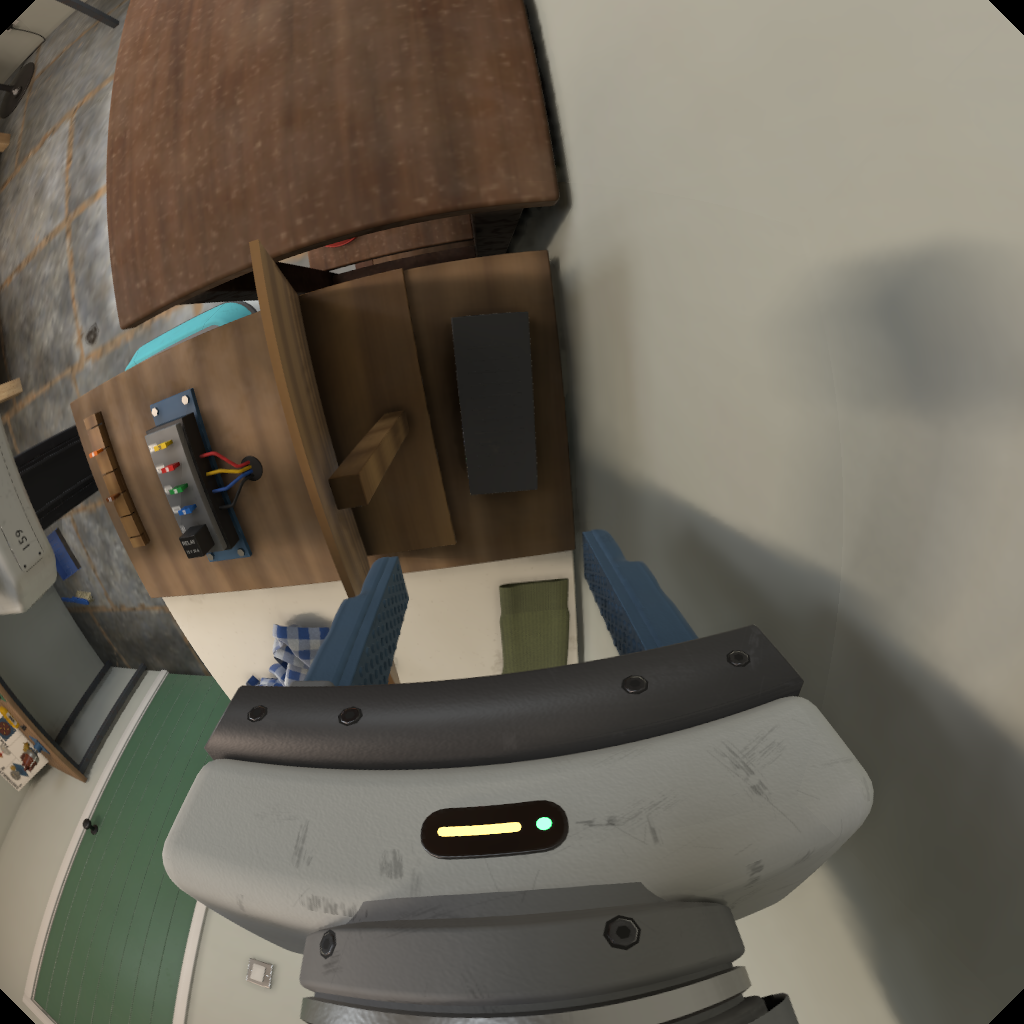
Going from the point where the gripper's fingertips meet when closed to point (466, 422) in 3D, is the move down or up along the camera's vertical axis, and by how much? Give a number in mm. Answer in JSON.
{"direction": "up", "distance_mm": 94}

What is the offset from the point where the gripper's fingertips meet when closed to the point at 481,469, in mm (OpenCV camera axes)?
(-18, -57, 193)

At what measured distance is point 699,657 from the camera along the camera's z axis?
69 millimetres

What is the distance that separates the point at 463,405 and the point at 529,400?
53 millimetres

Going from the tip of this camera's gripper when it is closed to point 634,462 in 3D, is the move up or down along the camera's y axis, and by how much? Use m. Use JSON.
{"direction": "up", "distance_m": 0.049}

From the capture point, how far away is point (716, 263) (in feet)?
0.337

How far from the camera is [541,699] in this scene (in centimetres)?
6.6

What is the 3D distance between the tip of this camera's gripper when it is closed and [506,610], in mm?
348

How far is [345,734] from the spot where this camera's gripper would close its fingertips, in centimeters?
10.5

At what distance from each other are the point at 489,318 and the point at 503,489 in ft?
0.475

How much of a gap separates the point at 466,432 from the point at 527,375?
68 mm

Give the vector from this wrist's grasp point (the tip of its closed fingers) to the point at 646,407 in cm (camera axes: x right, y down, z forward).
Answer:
(7.3, -7.2, 3.3)

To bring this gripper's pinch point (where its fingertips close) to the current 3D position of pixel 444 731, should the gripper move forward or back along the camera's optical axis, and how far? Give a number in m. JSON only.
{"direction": "back", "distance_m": 0.101}

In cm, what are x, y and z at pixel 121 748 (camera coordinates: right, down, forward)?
(-185.0, 112.0, 114.8)

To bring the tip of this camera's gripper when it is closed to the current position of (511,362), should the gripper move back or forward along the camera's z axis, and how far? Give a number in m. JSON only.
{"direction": "forward", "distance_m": 0.154}

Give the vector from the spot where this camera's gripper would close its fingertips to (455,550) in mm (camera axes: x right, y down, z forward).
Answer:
(-52, 19, 275)

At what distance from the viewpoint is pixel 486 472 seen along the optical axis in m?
0.357

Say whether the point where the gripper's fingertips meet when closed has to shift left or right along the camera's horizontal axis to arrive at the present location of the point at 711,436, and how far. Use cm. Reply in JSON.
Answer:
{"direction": "right", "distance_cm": 7.7}

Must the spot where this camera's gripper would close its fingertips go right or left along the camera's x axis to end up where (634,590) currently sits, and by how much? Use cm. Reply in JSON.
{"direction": "right", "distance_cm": 4.2}

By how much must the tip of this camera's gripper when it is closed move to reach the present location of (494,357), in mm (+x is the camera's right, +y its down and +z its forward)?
(-6, -141, 151)
